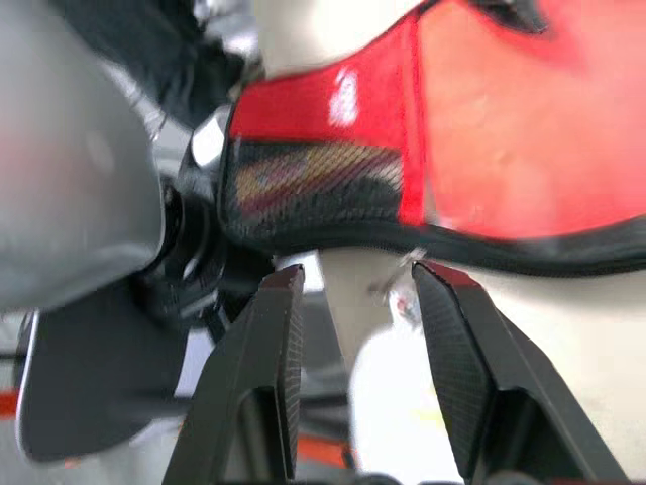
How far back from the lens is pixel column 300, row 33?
26.6cm
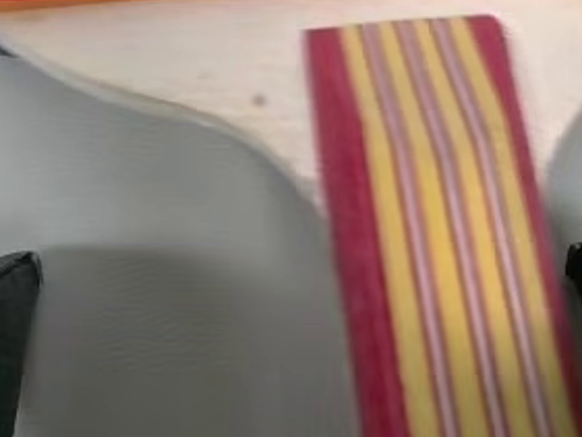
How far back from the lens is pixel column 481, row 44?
10.1cm
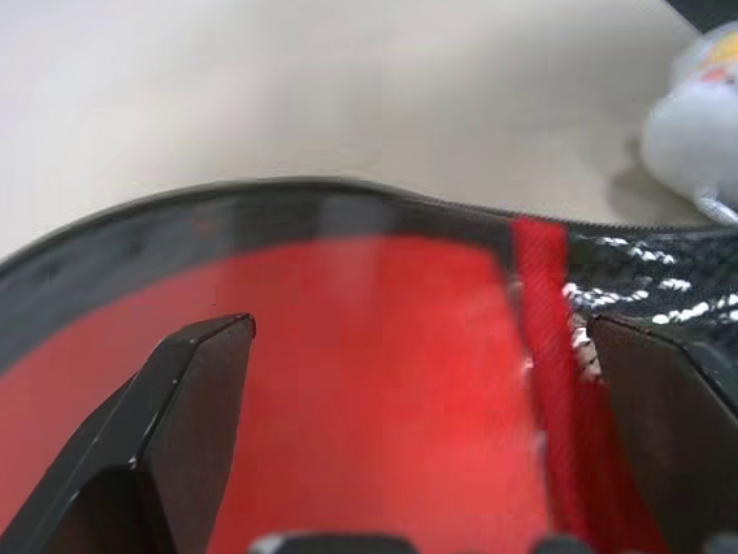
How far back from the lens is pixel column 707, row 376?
6.9cm
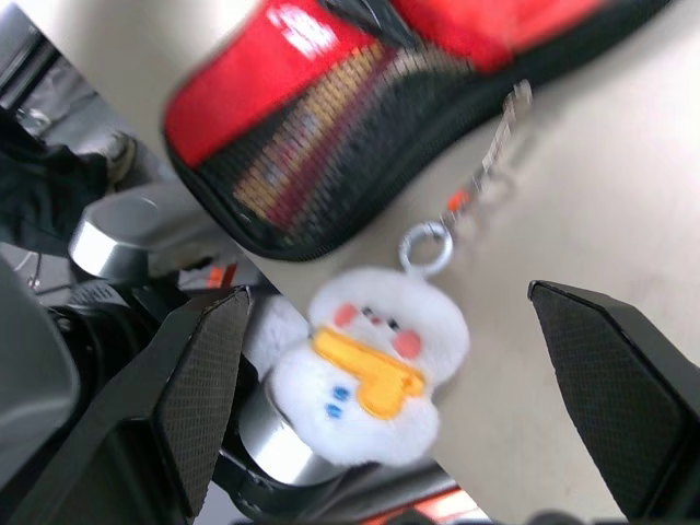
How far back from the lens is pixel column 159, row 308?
31.3cm
